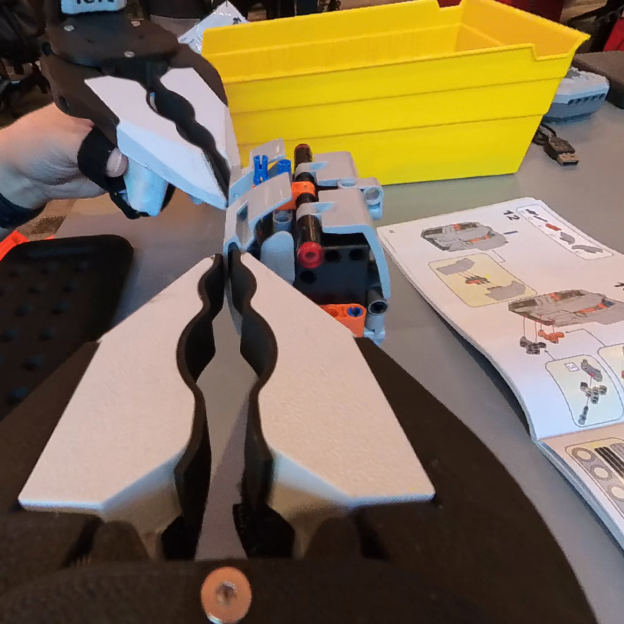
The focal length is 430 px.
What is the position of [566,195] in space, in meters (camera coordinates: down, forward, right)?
(-0.092, 0.369, 0.187)

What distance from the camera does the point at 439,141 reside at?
0.359m

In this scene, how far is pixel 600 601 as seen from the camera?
0.560 ft

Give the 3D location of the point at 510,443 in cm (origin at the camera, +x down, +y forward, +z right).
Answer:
(5.7, 21.2, 8.3)

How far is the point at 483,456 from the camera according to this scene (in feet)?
0.256

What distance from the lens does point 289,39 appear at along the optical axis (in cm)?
45.9

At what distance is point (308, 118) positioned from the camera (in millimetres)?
328

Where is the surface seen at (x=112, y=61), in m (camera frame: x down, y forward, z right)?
(-0.135, 0.208, -0.108)

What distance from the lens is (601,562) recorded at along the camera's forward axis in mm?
180

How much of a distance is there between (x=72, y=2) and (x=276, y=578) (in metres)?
0.290

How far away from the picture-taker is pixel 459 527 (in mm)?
67

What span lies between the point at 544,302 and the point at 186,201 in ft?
0.924

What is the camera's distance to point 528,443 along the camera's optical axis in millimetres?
213

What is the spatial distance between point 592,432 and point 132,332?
0.669ft

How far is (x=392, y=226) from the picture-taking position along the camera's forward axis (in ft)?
1.110
